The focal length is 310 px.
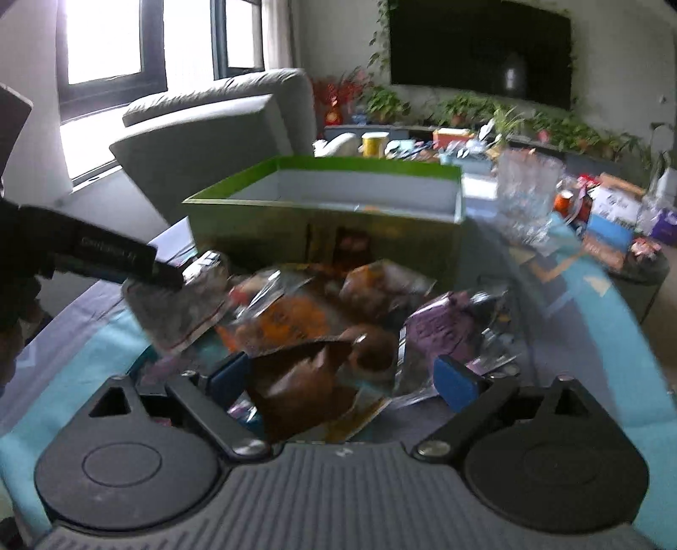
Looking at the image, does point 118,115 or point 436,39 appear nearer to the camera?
point 118,115

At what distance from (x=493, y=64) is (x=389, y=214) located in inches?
104.45

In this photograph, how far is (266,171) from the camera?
43.7 centimetres

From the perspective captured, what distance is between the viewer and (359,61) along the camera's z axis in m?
2.164

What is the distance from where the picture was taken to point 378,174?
16.58 inches

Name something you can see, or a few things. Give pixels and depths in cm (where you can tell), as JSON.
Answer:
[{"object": "large dark television", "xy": [481, 48], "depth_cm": 182.7}, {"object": "windows", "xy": [106, 43]}]

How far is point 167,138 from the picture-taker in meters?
0.648

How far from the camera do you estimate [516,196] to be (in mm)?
318

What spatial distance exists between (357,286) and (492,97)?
2.681 metres

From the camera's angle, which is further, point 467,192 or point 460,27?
point 460,27

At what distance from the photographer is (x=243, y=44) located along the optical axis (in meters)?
1.818

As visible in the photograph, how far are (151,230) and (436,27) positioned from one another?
8.198 ft

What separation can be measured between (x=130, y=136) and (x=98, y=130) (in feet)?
2.072

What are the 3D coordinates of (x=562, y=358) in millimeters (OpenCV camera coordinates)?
(163, 56, 186)

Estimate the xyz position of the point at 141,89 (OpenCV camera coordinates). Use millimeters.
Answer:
(-952, -914, 1065)

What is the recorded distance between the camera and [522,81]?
1.881 meters

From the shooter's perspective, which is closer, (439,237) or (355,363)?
(355,363)

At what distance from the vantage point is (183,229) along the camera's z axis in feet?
1.338
